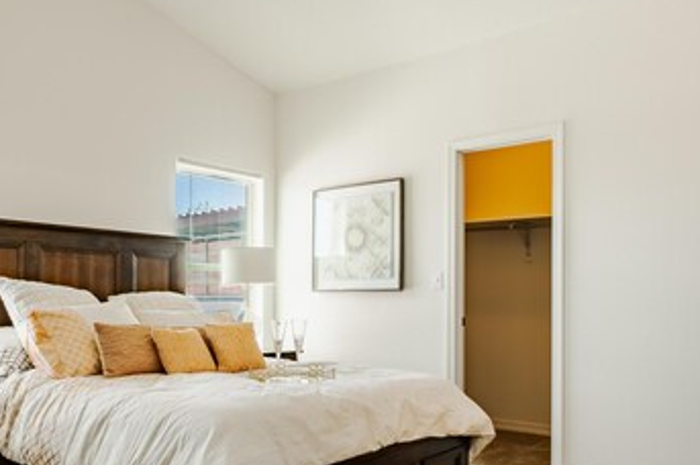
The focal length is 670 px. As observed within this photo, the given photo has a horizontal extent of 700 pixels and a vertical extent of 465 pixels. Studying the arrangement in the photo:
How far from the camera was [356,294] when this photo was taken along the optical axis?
5130 mm

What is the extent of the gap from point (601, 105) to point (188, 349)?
280 centimetres

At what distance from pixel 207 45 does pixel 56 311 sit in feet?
9.27

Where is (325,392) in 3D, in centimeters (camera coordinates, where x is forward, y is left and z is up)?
(251, 10, -61)

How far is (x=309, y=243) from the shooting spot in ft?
17.7

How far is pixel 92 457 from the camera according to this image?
223 cm

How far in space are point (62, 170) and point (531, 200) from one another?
11.3ft

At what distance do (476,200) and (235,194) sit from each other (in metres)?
1.97

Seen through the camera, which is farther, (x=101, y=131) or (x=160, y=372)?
(x=101, y=131)

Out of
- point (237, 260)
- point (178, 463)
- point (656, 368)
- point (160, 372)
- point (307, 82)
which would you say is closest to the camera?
point (178, 463)

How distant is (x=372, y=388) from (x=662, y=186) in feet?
7.32

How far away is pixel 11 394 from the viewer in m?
2.74

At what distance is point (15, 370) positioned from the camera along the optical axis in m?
2.89

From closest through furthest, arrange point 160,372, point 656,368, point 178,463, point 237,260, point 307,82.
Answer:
point 178,463
point 160,372
point 656,368
point 237,260
point 307,82

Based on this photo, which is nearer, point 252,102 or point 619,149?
point 619,149

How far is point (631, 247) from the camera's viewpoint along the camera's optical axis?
13.3 feet

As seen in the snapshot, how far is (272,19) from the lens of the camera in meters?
4.77

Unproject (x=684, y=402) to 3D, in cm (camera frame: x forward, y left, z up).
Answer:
(378, -179, -94)

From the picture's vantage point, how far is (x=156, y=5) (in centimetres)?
478

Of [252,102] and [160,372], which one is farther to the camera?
[252,102]

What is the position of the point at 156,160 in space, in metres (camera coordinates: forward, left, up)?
(4.72, 1.39, 0.51)

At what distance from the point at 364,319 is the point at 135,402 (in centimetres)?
291

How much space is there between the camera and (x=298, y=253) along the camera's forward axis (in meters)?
5.46
